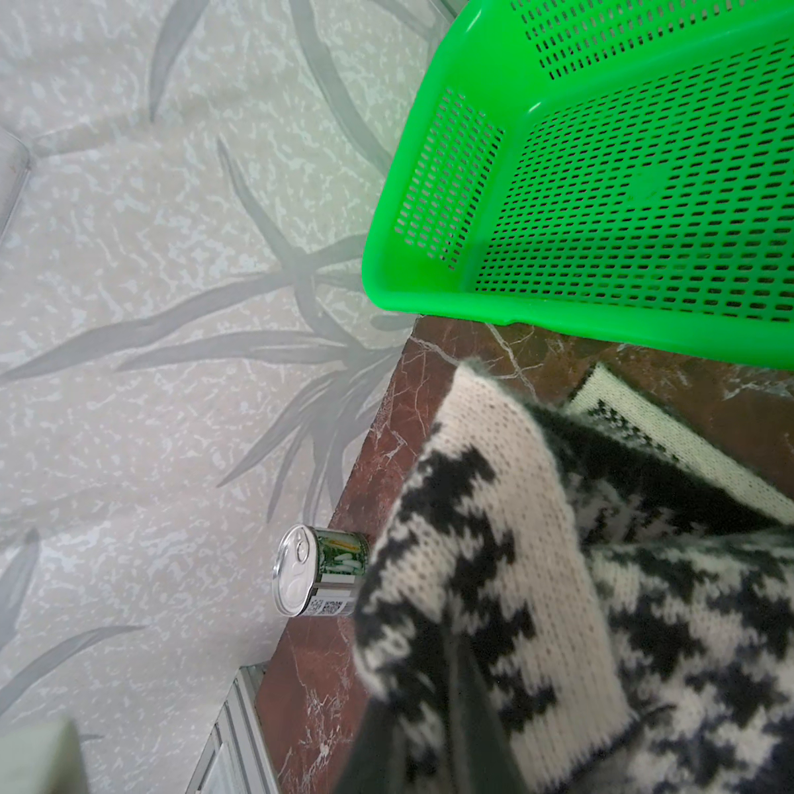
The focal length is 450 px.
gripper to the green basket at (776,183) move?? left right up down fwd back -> right by 7.7 in, up by 3.1 in, forward by 8.4 in
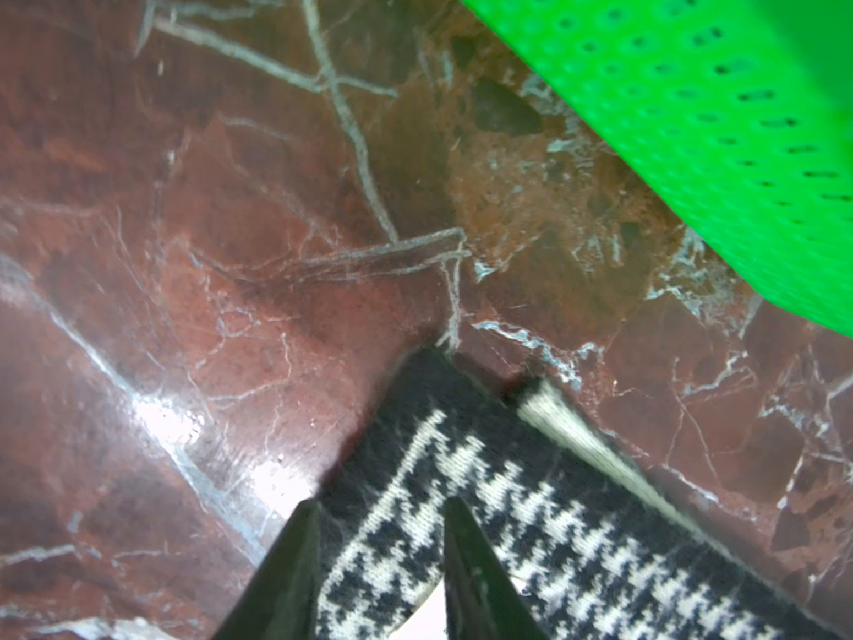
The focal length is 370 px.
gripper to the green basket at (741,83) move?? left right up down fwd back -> right by 2.4 in, up by 3.6 in, forward by 0.4 in
